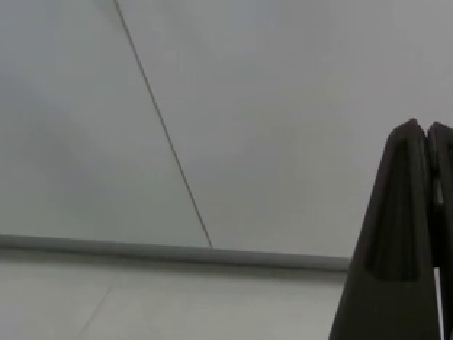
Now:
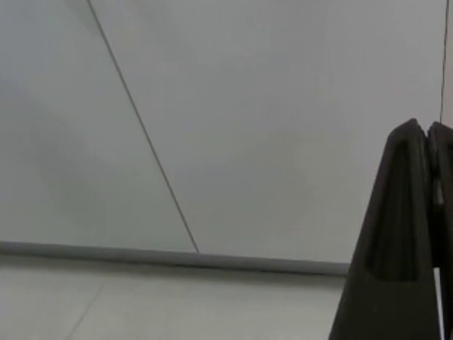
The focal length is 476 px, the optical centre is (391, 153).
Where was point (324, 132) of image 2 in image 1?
[341, 129]
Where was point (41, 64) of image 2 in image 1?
[63, 59]
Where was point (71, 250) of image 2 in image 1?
[83, 245]
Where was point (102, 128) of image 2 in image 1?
[121, 123]
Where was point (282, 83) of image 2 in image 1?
[301, 80]
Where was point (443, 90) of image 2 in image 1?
out of view
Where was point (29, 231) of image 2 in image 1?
[44, 225]
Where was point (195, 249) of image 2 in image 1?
[209, 244]
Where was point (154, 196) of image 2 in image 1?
[170, 191]
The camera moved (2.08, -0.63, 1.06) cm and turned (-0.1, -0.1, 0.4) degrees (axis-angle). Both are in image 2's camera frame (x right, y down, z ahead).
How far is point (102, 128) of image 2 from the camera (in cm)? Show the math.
Same point in image 1: (121, 123)
Lens distortion: small
With the camera's turn undone = (121, 123) rotated by (0.1, 0.1, -0.4) degrees = (122, 124)
Parallax in x = 122 - 102 = 20 px
Pixels from centre = 122 - 391 = -269 px
Depth = (focal length · move right - pixels from centre · move ahead) / parallax = (476 · 2.08 - (-269) · 1.06) / 20 = (990.08 - (-285.14)) / 20 = 1275.22 / 20 = 63.8 cm
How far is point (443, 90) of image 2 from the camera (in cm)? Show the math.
Same point in image 1: out of view, so can't triangulate
Estimated depth ≈ 53.6 cm
